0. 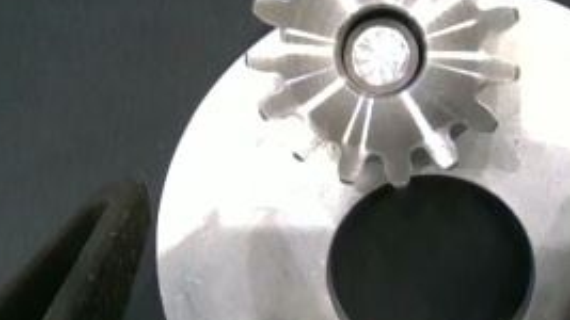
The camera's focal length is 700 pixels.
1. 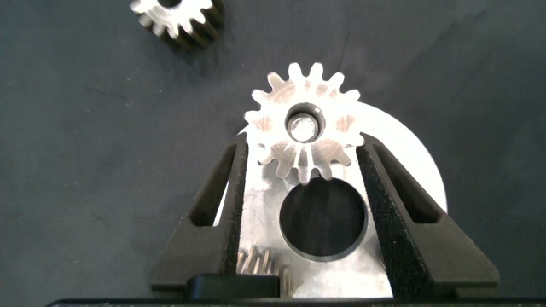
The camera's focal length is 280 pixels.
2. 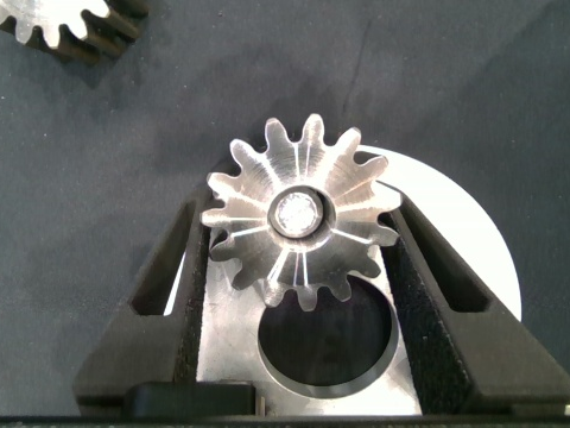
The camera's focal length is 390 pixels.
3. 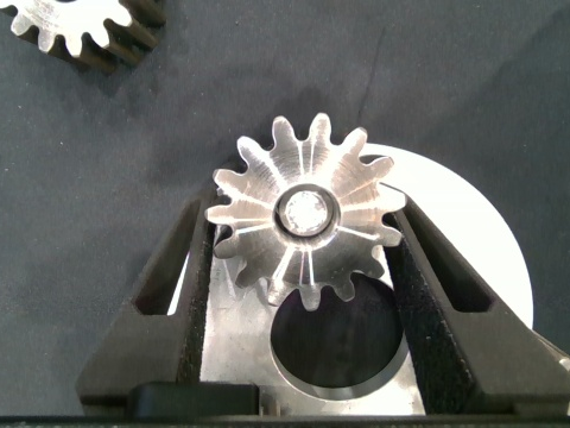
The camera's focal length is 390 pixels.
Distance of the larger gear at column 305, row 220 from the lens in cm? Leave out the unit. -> 10.1
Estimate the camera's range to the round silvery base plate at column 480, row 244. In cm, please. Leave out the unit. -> 13.2
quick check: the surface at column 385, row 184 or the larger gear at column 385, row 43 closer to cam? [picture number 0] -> larger gear at column 385, row 43
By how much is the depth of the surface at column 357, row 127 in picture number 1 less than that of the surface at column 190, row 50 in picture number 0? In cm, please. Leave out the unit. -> 7.0
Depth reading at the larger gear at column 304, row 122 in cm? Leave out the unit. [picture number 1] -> 10.9
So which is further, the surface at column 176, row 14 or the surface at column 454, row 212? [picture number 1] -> surface at column 454, row 212
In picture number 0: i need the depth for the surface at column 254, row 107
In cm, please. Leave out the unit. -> 16.2
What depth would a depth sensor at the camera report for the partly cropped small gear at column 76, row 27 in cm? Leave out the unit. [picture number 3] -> 10.1
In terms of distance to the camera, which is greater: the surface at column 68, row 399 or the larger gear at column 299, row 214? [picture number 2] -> surface at column 68, row 399
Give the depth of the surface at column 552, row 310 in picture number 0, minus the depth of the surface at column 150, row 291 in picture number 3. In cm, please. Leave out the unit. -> 7.3
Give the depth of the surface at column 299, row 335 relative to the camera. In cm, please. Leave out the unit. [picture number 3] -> 14.3
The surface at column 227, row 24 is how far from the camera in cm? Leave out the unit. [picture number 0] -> 17.0
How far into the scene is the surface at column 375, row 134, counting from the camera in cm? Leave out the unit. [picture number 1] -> 15.2
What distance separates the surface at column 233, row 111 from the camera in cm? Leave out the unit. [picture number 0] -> 16.4
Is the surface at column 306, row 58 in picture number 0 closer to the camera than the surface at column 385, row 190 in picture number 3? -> no
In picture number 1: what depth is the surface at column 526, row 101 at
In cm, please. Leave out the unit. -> 15.6
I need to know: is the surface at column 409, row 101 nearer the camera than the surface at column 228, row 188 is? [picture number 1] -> no
